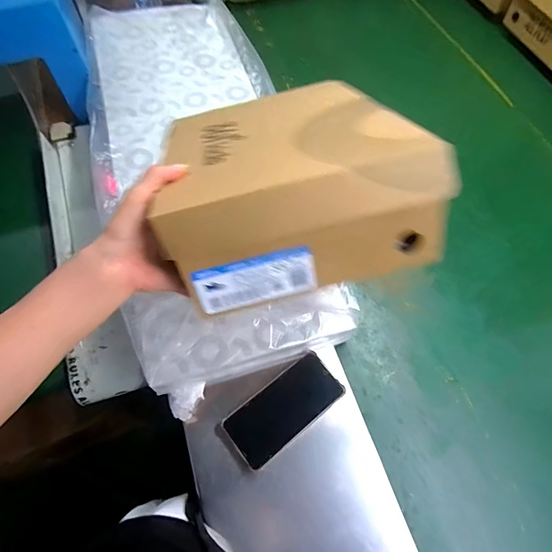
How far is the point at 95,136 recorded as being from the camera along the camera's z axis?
696 millimetres

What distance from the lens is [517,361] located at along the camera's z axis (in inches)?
22.27

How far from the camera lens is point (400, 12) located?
105.0 cm

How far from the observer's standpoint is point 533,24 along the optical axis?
0.89 meters

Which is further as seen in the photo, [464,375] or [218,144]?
[464,375]

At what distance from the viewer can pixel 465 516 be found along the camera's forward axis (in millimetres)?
494

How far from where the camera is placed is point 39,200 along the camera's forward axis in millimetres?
740

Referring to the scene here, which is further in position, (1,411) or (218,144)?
(218,144)

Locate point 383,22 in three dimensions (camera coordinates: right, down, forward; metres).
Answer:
(0.299, -0.701, 1.041)

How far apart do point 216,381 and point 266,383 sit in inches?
2.77

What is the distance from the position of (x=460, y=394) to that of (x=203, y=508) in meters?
0.39

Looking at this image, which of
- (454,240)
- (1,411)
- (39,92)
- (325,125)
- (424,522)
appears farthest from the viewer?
(39,92)

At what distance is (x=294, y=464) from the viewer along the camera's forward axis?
0.49m

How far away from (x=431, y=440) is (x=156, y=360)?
398mm

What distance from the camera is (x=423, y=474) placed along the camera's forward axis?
51.1cm

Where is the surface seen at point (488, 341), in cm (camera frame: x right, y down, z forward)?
(33.0, 10.2, 58.4)

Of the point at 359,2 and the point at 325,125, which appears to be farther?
the point at 359,2

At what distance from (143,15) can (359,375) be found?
96.8cm

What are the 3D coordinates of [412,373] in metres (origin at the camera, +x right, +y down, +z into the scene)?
(0.209, 0.148, 0.575)

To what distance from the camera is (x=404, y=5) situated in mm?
1066

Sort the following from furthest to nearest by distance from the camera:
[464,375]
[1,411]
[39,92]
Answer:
[39,92] → [464,375] → [1,411]

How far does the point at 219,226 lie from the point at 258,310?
0.26 metres

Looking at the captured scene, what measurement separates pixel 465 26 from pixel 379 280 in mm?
911
